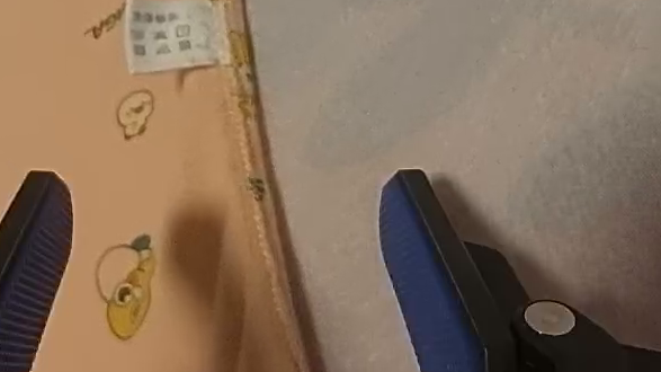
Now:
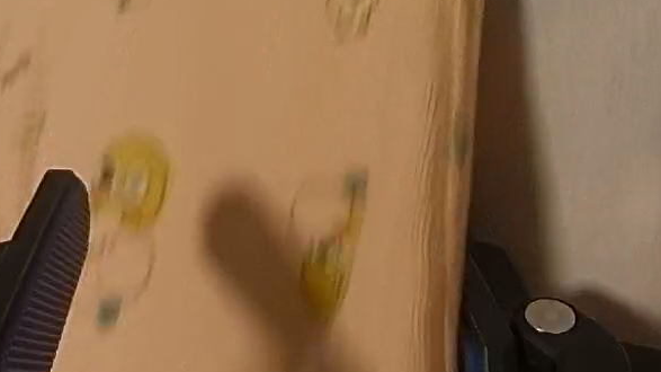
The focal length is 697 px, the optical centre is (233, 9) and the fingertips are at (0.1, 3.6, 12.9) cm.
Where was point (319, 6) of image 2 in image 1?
[113, 122]
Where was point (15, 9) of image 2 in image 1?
out of view
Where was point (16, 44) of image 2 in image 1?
out of view
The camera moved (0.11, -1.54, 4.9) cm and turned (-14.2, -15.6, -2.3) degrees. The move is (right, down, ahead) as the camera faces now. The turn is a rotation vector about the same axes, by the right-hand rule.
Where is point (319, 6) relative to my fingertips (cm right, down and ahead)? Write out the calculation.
Same point in image 1: (113, 122)
Lens distortion: small
Corrected for the turn = (113, 122) rotated by (14.2, 15.6, 2.3) degrees = (304, -54)
Disparity in y = -54 - 6 = -60 px
Pixels from centre = -54 - 9 = -63 px
Depth = (focal length * move down - pixels from centre * move ahead) / disparity = (697 * (-1.54) - (-63) * 4.9) / (-60) = (-1073.38 - (-308.7)) / (-60) = -764.68 / (-60) = 12.7 cm
Right of the camera = (x - centre x) * depth / focal length = (319 - 233) * 12.7 / 697 = 1.6 cm
Down from the camera = (y - centre y) * depth / focal length = (6 - 9) * 12.7 / 697 = -0.1 cm
Offset = (right, down, depth) - fingertips = (1.6, -0.1, 12.7) - (0.1, 3.6, 12.9) = (1.5, -3.7, -0.2) cm
Between the fingers? no
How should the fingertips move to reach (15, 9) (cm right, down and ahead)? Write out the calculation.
Same point in image 1: out of view, so can't triangulate
Estimated depth ~ 26.3 cm
Right of the camera ~ -8.5 cm
Down from the camera ~ 0.0 cm
Offset = (right, down, depth) - fingertips = (-8.5, 0.0, 26.3) - (0.1, 3.6, 12.9) = (-8.6, -3.6, 13.4) cm
Between the fingers? no
